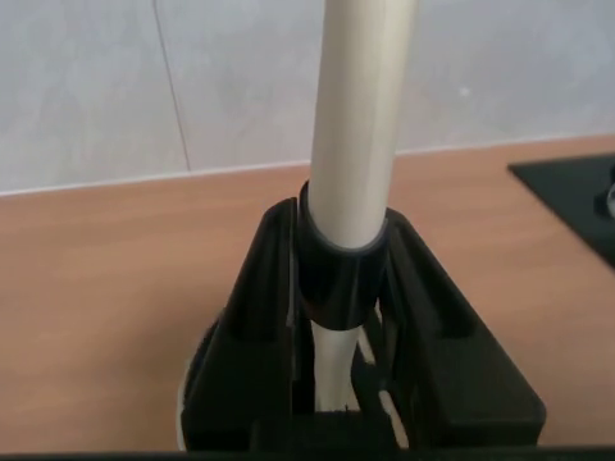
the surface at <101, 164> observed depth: 680 millimetres
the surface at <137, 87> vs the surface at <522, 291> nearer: The surface at <522, 291>
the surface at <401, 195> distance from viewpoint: 667 millimetres
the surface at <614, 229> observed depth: 627 millimetres
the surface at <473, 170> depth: 736 millimetres
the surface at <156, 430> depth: 362 millimetres
